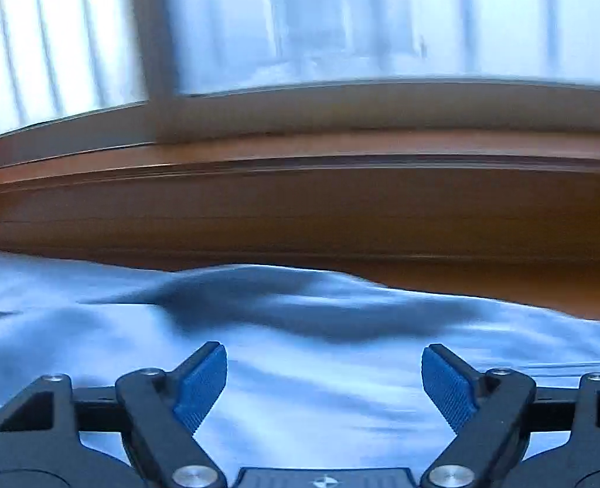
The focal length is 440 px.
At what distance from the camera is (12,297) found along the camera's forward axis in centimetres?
35.7

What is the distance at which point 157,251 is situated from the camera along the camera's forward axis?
1.355ft

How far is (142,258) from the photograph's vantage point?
0.42 m

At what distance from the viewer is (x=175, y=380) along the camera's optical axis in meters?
0.10

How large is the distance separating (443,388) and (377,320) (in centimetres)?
15.4

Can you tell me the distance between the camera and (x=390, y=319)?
258mm

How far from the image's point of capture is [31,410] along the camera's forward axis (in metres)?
0.07

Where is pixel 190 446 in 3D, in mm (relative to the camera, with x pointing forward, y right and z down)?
(64, -18, 32)

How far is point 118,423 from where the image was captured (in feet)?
0.27

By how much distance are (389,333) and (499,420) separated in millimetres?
189

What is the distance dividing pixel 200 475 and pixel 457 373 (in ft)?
0.23

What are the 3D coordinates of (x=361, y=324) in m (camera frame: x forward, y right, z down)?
(0.261, 0.037, 0.049)

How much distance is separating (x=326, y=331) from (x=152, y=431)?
0.20 metres

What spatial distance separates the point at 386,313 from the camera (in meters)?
0.26
